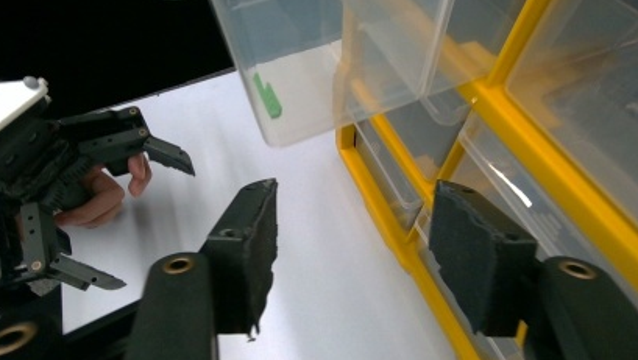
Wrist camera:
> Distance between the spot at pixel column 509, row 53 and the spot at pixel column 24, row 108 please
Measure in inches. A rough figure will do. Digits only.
10
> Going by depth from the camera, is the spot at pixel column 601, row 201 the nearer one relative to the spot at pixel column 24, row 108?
Yes
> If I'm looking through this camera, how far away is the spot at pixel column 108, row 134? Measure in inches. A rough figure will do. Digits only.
10
